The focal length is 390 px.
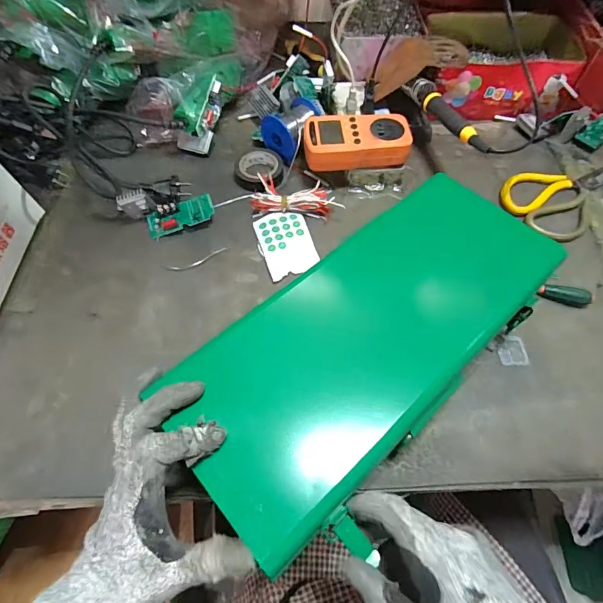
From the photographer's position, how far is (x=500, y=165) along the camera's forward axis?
522 millimetres

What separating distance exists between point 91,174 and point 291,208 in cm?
23.3

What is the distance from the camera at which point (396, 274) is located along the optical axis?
0.370 m

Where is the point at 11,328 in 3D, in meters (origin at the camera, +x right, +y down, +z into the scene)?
(-0.297, 0.027, 0.417)

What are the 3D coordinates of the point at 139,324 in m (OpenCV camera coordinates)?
(-0.166, 0.023, 0.414)

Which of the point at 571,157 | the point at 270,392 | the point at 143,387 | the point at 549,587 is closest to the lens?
the point at 143,387

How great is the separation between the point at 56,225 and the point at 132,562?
398mm

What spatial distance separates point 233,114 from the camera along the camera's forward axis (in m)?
0.594

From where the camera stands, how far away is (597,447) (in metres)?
0.351

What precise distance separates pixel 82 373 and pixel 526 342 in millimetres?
448

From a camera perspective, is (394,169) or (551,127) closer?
(394,169)

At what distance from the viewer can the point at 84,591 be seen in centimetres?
25.9

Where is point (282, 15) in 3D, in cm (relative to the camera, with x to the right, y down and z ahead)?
(-3.1, -48.3, 66.0)

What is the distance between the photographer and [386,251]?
37.7 centimetres

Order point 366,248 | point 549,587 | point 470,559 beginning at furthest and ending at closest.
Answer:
point 549,587 > point 366,248 > point 470,559

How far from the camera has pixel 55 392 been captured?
0.385 m

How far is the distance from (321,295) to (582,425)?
0.898 feet

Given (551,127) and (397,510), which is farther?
(551,127)

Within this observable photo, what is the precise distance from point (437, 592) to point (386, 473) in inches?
4.87

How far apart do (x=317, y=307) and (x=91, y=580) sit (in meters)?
0.247

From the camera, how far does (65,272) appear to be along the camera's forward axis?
45.4 cm

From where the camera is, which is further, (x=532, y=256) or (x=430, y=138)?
(x=430, y=138)

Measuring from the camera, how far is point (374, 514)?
0.837ft
